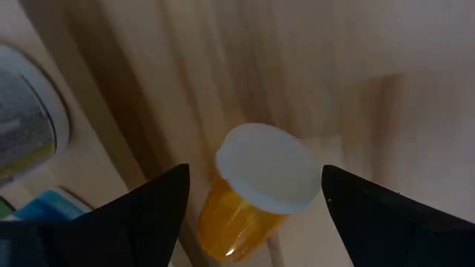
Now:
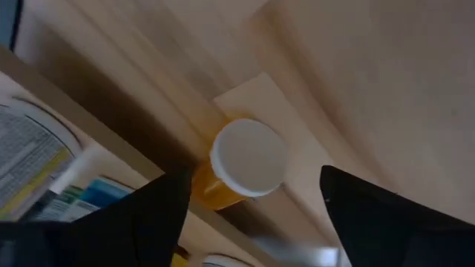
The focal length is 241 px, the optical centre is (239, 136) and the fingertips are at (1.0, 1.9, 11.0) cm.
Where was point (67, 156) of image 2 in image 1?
[48, 153]
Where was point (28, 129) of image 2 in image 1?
[18, 98]
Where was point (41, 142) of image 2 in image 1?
[30, 123]
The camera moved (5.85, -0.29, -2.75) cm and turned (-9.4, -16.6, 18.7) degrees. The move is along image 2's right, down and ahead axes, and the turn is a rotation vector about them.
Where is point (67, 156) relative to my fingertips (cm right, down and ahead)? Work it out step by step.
In image 1: (48, 153)
Lens distortion: small
Corrected for the turn = (48, 153) rotated by (9.4, 16.6, -18.7) degrees = (150, 155)
Shift in x = 150 - 67 = 83 px
Pixels from centre = 150 - 239 = -89 px
Depth = (focal length * move right - pixels from centre * move ahead) / shift = (241 * 5.85 - (-89) * (-2.75)) / 83 = (1409.85 - 244.75) / 83 = 1165.1 / 83 = 14.0 cm
Right of the camera = (x - centre x) * depth / focal length = (67 - 239) * 14.0 / 241 = -10.0 cm
Down from the camera = (y - centre y) * depth / focal length = (156 - 136) * 14.0 / 241 = 1.2 cm
From the fingertips = (right, down, depth) - fingertips = (-10.0, 1.2, 14.0) - (1.0, 1.9, 11.0) = (-11.0, -0.7, 3.0) cm
Between the fingers? no
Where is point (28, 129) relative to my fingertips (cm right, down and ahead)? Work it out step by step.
In image 1: (18, 98)
Lens distortion: small
Corrected for the turn = (18, 98) rotated by (9.4, 16.6, -18.7) degrees = (113, 119)
Shift in x = 113 - 28 = 85 px
Pixels from centre = 113 - 239 = -126 px
Depth = (focal length * move right - pixels from centre * move ahead) / shift = (241 * 5.85 - (-126) * (-2.75)) / 85 = (1409.85 - 346.5) / 85 = 1063.35 / 85 = 12.5 cm
Right of the camera: about -11.1 cm
Down from the camera: about -0.4 cm
From the fingertips = (right, down, depth) - fingertips = (-11.1, -0.4, 12.5) - (1.0, 1.9, 11.0) = (-12.1, -2.3, 1.5) cm
Between the fingers? no
